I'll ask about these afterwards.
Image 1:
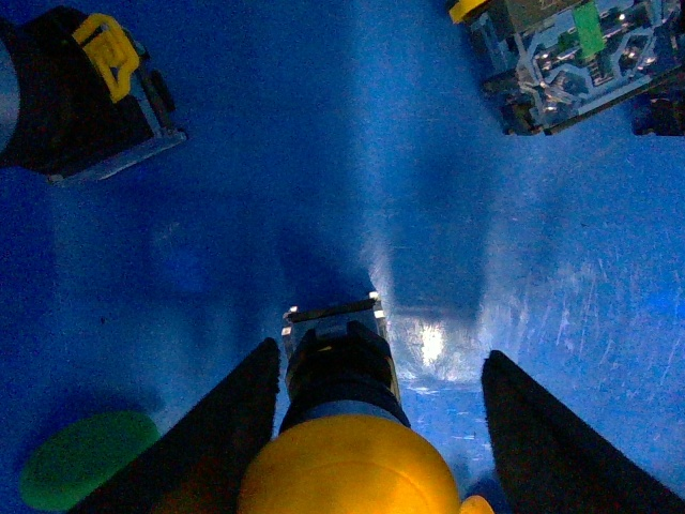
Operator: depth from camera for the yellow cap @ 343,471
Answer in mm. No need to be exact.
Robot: 62 mm.
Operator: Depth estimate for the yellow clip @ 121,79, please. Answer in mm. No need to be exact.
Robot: 93 mm.
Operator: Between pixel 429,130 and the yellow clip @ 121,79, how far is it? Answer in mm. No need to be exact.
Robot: 81 mm.
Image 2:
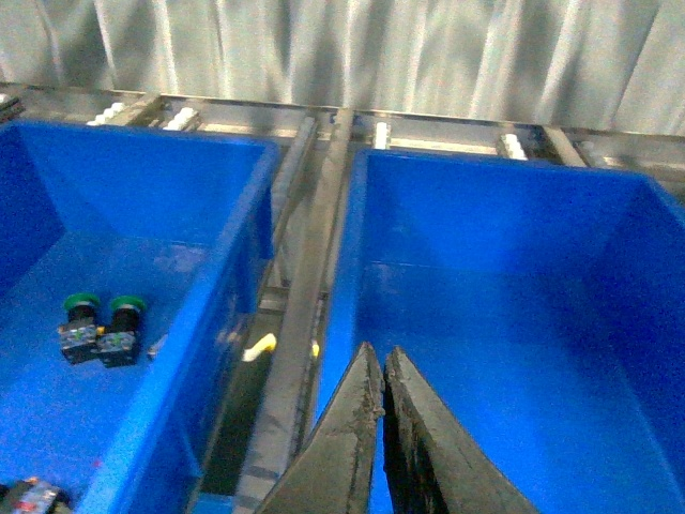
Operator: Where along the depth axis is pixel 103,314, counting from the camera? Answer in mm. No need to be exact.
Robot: 497 mm.
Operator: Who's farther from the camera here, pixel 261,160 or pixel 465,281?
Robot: Pixel 465,281.
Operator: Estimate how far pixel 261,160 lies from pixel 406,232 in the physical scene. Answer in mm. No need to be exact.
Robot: 214 mm.
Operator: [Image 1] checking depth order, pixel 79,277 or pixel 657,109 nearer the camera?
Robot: Pixel 657,109.
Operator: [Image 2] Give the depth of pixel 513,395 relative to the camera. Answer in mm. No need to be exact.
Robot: 460 mm.
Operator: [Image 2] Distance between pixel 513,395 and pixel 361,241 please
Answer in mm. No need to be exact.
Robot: 239 mm.
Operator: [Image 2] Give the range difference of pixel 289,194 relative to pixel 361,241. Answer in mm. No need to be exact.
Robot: 272 mm.
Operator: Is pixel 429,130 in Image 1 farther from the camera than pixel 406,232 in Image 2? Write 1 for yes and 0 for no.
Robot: 0
